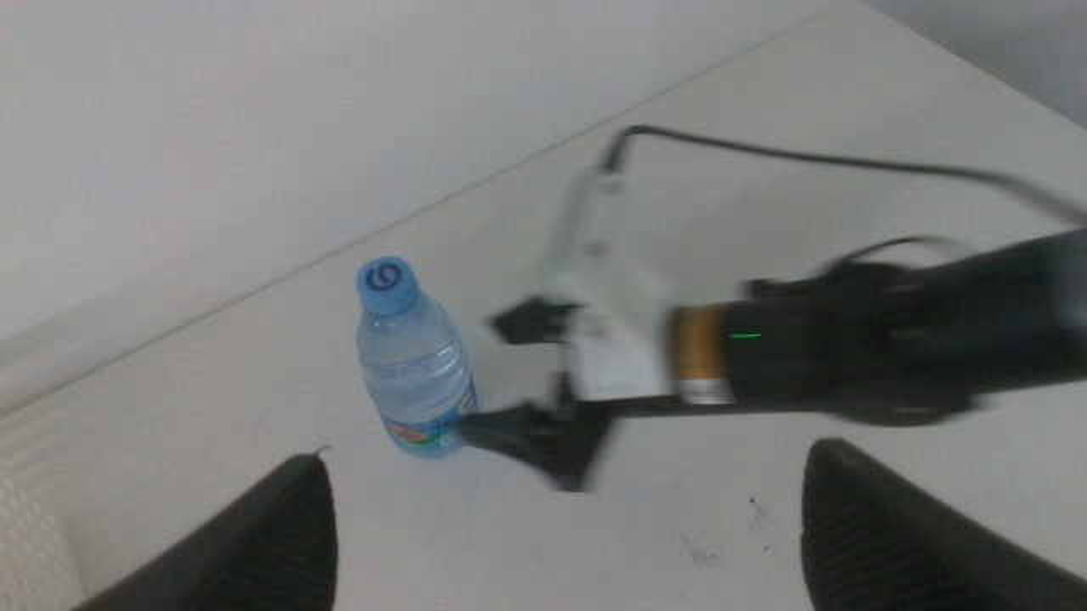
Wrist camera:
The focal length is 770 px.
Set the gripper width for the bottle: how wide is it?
About 6.0 cm across.

